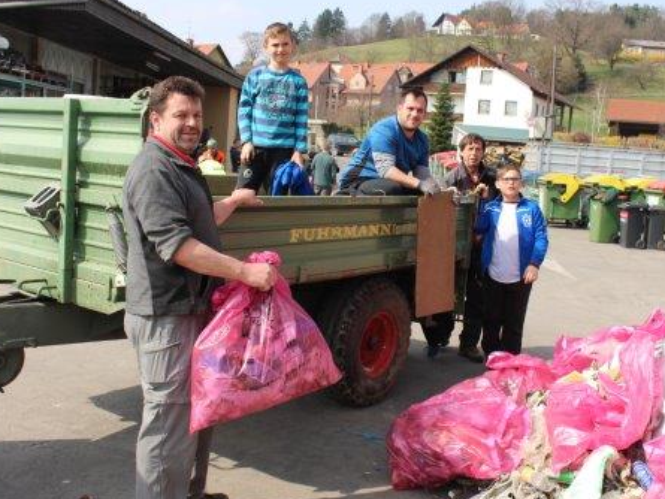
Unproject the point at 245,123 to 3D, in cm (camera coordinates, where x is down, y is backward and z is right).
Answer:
(-84, -541, -57)

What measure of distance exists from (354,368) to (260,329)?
6.42 feet

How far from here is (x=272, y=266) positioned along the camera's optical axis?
3.44 m

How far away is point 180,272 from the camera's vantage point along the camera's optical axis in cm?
334

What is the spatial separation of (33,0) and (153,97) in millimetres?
14426

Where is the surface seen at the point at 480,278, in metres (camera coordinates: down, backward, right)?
(0.24, -6.59, 1.21)

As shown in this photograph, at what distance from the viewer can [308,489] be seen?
4210mm

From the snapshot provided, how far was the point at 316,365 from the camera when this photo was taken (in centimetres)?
360

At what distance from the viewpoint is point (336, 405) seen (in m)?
5.51

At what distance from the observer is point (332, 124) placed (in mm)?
66105

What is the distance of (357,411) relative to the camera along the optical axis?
5423 mm

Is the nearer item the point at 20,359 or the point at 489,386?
the point at 20,359

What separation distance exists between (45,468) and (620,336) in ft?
10.9

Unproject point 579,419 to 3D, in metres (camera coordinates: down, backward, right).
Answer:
(0.81, -3.85, 1.18)

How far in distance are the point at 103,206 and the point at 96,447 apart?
60.5 inches

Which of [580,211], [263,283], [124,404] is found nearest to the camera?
[263,283]

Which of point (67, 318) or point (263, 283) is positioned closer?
point (263, 283)

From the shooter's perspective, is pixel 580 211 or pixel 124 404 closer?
pixel 124 404

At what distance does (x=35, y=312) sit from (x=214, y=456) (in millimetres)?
1367

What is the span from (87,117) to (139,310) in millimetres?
1069

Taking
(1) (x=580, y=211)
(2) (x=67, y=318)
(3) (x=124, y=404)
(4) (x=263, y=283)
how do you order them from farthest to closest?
(1) (x=580, y=211) > (3) (x=124, y=404) > (2) (x=67, y=318) > (4) (x=263, y=283)

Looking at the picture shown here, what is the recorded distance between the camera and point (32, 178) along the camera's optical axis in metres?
4.14

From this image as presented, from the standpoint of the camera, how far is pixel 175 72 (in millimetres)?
23569
